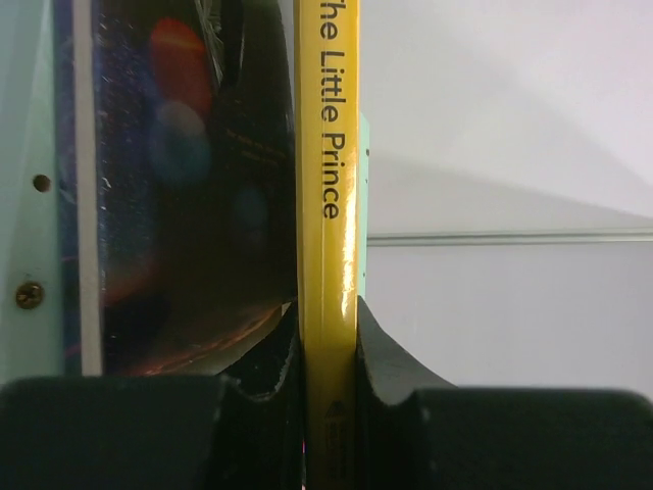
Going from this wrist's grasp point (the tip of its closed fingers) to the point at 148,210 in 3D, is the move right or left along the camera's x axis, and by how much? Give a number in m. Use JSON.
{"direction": "left", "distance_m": 0.057}

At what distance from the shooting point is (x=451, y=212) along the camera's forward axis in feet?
2.897

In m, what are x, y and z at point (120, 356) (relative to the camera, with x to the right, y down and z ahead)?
(-0.062, 0.033, 0.117)

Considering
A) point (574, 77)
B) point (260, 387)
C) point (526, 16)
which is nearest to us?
point (260, 387)

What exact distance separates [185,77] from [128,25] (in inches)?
0.97

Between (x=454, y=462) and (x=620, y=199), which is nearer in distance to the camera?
(x=454, y=462)

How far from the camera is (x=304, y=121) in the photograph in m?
0.089

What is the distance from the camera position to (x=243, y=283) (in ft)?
0.570

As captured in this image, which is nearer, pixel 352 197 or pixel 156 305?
pixel 352 197

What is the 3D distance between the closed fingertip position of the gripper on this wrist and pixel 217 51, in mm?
106

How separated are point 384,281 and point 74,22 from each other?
969 millimetres

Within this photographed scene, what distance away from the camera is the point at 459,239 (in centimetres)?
100.0

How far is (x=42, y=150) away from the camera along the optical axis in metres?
0.112

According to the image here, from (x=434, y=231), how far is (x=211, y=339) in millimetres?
902

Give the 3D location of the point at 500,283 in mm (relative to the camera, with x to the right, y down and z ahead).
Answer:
(397, 87, 942)

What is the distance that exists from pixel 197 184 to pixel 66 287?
2.16 inches

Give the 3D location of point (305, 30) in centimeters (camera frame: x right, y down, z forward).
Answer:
(-0.6, -4.7, 8.7)

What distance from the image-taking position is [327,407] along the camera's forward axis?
3.77 inches

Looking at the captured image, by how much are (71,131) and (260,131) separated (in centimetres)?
8.7

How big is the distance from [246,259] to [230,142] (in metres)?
0.050

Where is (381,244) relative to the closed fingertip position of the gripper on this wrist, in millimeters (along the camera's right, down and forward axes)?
(132, -24, 926)

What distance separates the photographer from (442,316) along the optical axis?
0.972 metres

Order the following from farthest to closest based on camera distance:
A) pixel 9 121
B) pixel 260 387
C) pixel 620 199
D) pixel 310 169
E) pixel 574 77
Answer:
1. pixel 620 199
2. pixel 574 77
3. pixel 9 121
4. pixel 310 169
5. pixel 260 387

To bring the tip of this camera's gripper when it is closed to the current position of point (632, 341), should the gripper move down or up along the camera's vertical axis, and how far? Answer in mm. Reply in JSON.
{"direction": "down", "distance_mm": 181}

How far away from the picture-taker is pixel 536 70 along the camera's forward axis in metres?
0.470

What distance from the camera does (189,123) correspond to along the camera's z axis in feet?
0.468

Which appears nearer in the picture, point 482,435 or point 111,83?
point 482,435
